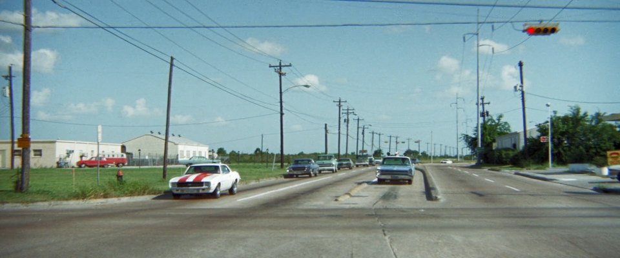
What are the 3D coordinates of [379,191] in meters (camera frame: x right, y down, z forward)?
(3.09, 2.77, 22.55)

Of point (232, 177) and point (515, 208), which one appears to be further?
point (232, 177)

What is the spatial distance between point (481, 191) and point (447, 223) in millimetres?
10854

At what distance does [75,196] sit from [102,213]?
4.86 meters

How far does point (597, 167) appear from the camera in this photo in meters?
31.4

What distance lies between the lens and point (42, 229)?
11.1 metres

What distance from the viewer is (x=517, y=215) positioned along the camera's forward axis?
512 inches

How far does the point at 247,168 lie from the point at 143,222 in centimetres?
4352

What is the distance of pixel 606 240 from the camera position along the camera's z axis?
9055mm

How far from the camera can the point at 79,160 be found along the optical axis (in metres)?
72.9

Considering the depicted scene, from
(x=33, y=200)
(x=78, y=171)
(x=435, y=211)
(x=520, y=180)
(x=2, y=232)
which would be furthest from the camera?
(x=78, y=171)

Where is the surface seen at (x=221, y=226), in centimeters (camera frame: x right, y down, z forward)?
(-197, 219, 1136)

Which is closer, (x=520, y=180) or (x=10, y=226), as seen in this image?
(x=10, y=226)

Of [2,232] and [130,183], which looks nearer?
[2,232]

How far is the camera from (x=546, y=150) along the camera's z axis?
50.5 meters

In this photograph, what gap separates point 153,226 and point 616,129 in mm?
49569

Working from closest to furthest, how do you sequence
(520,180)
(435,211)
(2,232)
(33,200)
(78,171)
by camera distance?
(2,232) → (435,211) → (33,200) → (520,180) → (78,171)

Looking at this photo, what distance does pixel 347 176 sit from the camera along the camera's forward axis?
39.9 meters

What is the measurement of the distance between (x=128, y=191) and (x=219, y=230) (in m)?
11.0

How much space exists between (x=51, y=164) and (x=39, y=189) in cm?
5419

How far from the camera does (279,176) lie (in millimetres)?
39344

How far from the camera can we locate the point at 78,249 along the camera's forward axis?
870 centimetres

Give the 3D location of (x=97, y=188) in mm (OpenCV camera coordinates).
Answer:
(-8149, 2288, 19422)
